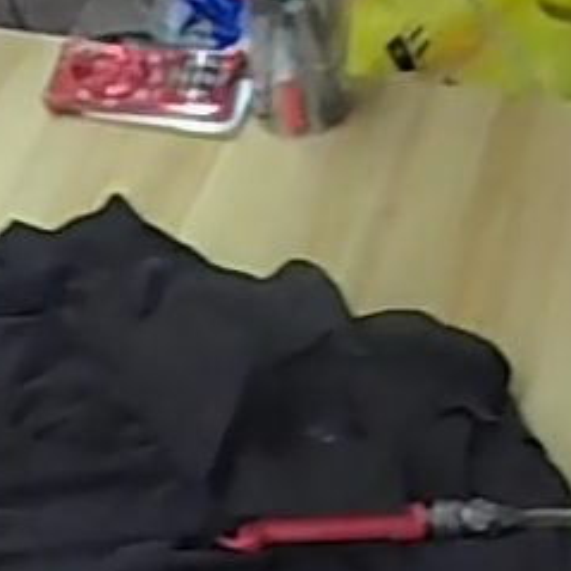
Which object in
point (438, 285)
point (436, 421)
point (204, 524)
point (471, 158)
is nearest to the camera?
point (204, 524)

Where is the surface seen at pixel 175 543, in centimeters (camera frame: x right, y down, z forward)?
(-5.9, 13.9, 71.0)

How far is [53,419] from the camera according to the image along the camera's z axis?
76.8cm

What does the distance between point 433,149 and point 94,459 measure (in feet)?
1.331

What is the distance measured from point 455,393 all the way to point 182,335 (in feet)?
0.570

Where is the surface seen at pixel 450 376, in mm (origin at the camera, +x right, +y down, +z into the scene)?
(104, 57, 837)

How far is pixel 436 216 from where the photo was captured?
95.4 centimetres

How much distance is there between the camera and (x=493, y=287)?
90.6 centimetres

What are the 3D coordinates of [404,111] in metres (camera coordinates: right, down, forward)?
(0.094, -0.136, 1.065)

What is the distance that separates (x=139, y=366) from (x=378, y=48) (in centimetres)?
52.0

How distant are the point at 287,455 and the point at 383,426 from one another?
67mm

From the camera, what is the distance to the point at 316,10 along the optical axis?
96.8cm

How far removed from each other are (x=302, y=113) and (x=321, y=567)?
1.431 feet

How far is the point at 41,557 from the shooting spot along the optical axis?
725 millimetres

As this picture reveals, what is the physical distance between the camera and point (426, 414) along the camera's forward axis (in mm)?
796

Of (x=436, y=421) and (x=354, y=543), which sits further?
(x=436, y=421)

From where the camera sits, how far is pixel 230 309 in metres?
0.785

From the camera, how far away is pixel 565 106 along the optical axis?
1047mm

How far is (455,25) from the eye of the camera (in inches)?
44.58

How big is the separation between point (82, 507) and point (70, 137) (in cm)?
43.7

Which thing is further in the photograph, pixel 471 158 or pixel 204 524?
pixel 471 158

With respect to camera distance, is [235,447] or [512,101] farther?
[512,101]

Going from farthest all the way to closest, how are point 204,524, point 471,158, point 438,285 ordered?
point 471,158, point 438,285, point 204,524
